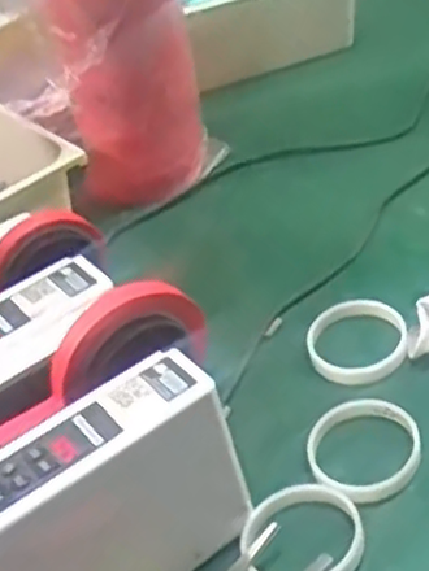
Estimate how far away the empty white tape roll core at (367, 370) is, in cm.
75.7
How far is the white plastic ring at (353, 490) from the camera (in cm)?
67.4
